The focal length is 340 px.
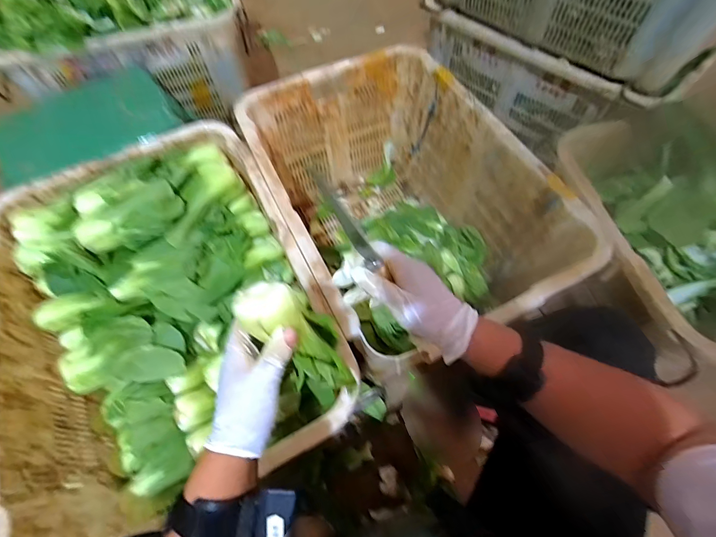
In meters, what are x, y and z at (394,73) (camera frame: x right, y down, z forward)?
(0.089, -0.476, 0.831)

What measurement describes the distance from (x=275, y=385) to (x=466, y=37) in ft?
3.201

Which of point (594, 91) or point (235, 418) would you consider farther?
point (594, 91)

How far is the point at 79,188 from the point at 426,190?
32.06 inches

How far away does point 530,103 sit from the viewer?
2.839 ft

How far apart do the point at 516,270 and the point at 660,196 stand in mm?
280

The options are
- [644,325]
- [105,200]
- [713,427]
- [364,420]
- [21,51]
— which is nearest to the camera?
[713,427]

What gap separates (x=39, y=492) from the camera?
1.511 feet

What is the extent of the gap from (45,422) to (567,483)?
72.3 centimetres

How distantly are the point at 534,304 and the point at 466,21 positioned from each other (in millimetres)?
761

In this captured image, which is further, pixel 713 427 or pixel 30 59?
pixel 30 59

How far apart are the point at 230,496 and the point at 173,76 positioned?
1123 mm

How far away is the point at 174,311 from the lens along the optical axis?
65.3 cm

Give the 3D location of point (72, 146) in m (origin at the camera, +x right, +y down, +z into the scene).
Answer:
(-0.701, -0.299, 0.834)

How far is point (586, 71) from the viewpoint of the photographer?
29.03 inches

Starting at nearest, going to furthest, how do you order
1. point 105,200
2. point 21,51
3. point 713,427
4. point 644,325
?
point 713,427
point 644,325
point 105,200
point 21,51

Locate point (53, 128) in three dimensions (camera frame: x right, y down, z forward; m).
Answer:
(-0.739, -0.339, 0.825)

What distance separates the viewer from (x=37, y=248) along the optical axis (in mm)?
594

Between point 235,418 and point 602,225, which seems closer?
point 235,418

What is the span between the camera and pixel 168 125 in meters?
0.858

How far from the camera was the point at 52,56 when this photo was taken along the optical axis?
2.851 feet

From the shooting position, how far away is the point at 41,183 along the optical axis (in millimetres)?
645

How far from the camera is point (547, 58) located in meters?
0.771
